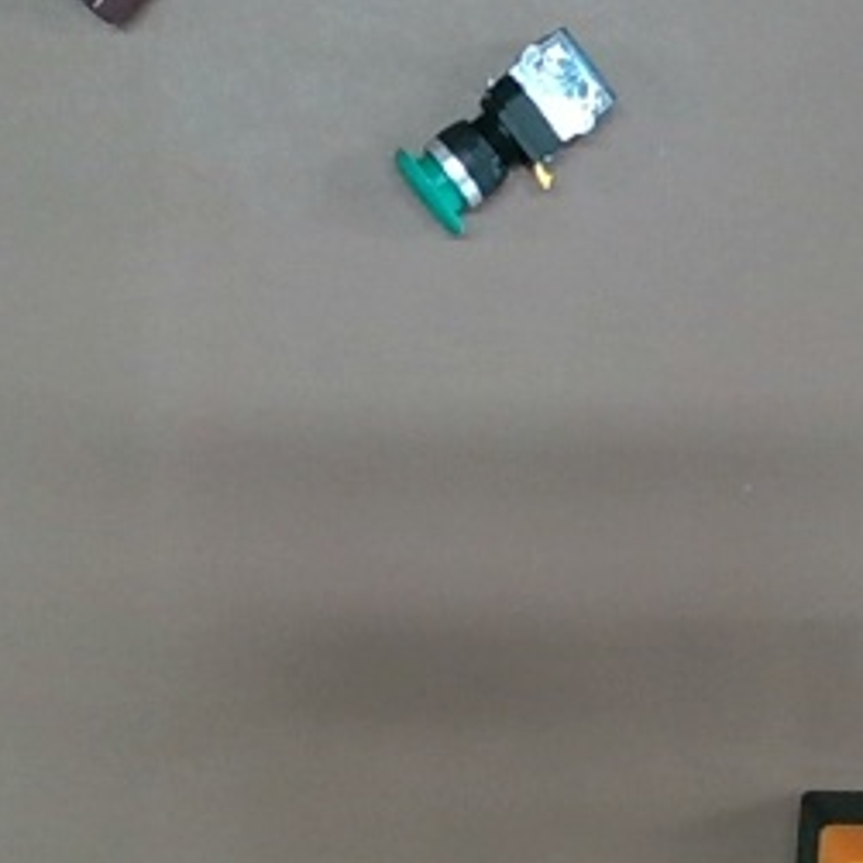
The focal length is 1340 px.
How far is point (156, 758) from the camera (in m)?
0.55
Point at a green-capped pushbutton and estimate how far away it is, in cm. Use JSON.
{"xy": [548, 101], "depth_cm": 47.7}
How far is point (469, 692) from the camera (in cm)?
54.3
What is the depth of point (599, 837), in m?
0.56
